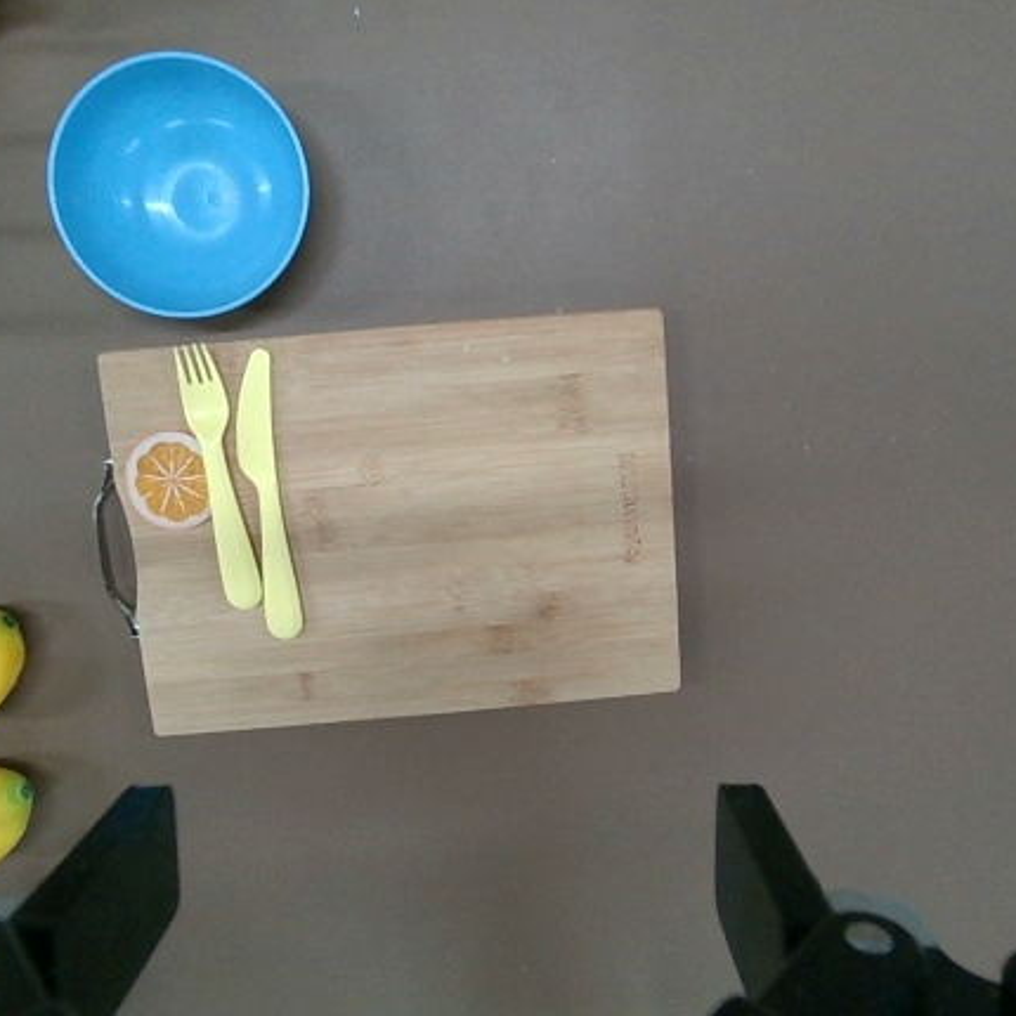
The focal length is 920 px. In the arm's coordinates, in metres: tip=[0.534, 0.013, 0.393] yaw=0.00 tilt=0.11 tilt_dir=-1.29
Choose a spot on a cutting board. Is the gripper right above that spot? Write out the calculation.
Cutting board: at (476, 471)
Going straight down, the gripper lands at: (469, 441)
Offset right in the picture: about 0.004 m
Offset up in the picture: about -0.018 m
Picture right, in the arm's axes = (cos(yaw), sin(yaw)) = (cos(0.00), sin(0.00)) = (1.000, 0.000)
Picture up, in the arm's axes = (-sin(yaw), cos(yaw)) = (0.000, 1.000)
Move = offset right * picture right + offset up * picture up = 0.004 * (1.000, 0.000) + (-0.018) * (0.000, 1.000) = (0.004, -0.018) m
Goal = tip + move = (0.534, 0.013) + (0.004, -0.018) = (0.538, -0.005) m
Length of the move = sqrt(0.004^2 + (-0.018)^2) = 0.018 m
Lined up (within 0.02 m)? 0.018 < 0.02, so yes
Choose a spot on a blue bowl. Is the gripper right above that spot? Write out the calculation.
Blue bowl: at (176, 164)
Going straight down, the gripper lands at: (469, 441)
Offset right in the picture: about -0.159 m
Offset up in the picture: about 0.160 m
Picture right, in the arm's axes = (cos(yaw), sin(yaw)) = (cos(0.00), sin(0.00)) = (1.000, 0.000)
Picture up, in the arm's axes = (-sin(yaw), cos(yaw)) = (0.000, 1.000)
Move = offset right * picture right + offset up * picture up = -0.159 * (1.000, 0.000) + 0.160 * (0.000, 1.000) = (-0.159, 0.160) m
Goal = tip + move = (0.534, 0.013) + (-0.159, 0.160) = (0.375, 0.173) m
Length of the move = sqrt((-0.159)^2 + 0.160^2) = 0.226 m
Lined up (within 0.02 m)? 0.226 >= 0.02, so no
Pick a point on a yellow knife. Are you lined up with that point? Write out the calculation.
Yellow knife: at (254, 407)
Going straight down, the gripper lands at: (469, 441)
Offset right in the picture: about -0.124 m
Offset up in the picture: about 0.024 m
Picture right, in the arm's axes = (cos(yaw), sin(yaw)) = (cos(0.00), sin(0.00)) = (1.000, 0.000)
Picture up, in the arm's axes = (-sin(yaw), cos(yaw)) = (0.000, 1.000)
Move = offset right * picture right + offset up * picture up = -0.124 * (1.000, 0.000) + 0.024 * (0.000, 1.000) = (-0.124, 0.024) m
Goal = tip + move = (0.534, 0.013) + (-0.124, 0.024) = (0.410, 0.037) m
Length of the move = sqrt((-0.124)^2 + 0.024^2) = 0.126 m
Lined up (within 0.02 m)? 0.126 >= 0.02, so no
